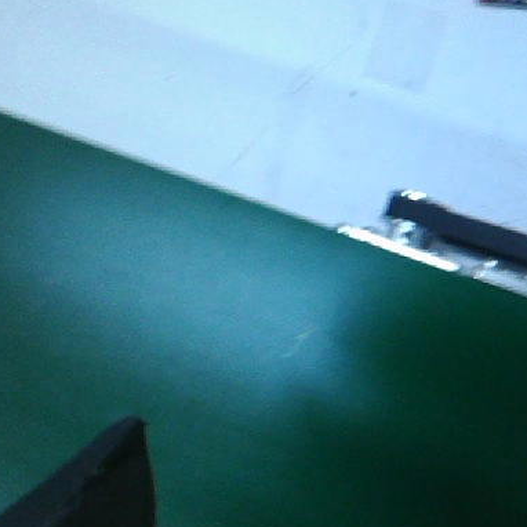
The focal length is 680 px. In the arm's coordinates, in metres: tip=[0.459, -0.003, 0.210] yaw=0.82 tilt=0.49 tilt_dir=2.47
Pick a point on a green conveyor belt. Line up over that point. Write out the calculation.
Green conveyor belt: pixel (335, 392)
Spot straight below the gripper: (364, 414)
Gap right in the picture ≈ -0.010 m
Gap up in the picture ≈ 0.007 m
Picture right, in the arm's axes = (cos(yaw), sin(yaw)) = (cos(0.82), sin(0.82)) = (0.682, 0.731)
Picture up, in the arm's axes = (-sin(yaw), cos(yaw)) = (-0.731, 0.682)
Move = gap right × picture right + gap up × picture up = -0.010 × (0.682, 0.731) + 0.007 × (-0.731, 0.682) = (-0.012, -0.003) m
New position = tip + move = (0.459, -0.003) + (-0.012, -0.003) = (0.447, -0.006) m
Distance to move = √((-0.012)² + (-0.003)²) = 0.012 m
Lined up to begin with (within 0.02 m)? 0.012 < 0.02, so yes
